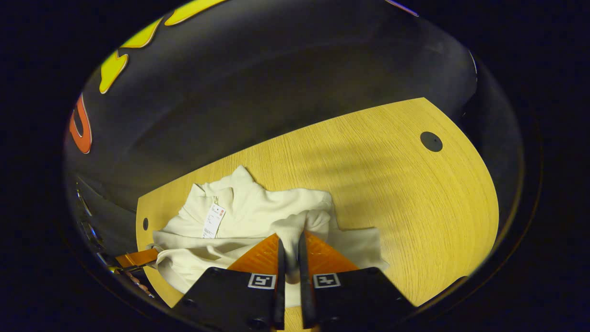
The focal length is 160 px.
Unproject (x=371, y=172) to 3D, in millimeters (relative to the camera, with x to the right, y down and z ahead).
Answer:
(118, 11, 218)

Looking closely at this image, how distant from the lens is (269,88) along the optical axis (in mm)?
189

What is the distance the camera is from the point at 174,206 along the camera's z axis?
0.955 feet

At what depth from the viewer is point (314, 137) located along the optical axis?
0.286 meters

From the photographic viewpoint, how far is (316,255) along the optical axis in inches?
3.52

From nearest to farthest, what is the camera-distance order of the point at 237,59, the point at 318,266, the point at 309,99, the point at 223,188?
1. the point at 318,266
2. the point at 237,59
3. the point at 309,99
4. the point at 223,188

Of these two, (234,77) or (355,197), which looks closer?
(234,77)

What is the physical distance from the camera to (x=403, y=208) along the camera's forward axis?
17.2 cm

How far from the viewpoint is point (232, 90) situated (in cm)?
17.3

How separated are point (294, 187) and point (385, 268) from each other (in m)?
0.197

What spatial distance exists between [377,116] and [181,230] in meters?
0.520

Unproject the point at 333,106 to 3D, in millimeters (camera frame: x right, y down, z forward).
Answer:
(71, -125, 258)

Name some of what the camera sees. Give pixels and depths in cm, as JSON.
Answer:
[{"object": "garment", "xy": [252, 213], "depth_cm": 23.3}]

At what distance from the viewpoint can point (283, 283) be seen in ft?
0.200

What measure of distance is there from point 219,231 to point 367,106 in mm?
404

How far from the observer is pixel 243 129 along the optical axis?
257 mm

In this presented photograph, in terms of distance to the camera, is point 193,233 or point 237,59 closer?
point 237,59

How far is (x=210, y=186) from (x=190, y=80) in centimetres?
23.8
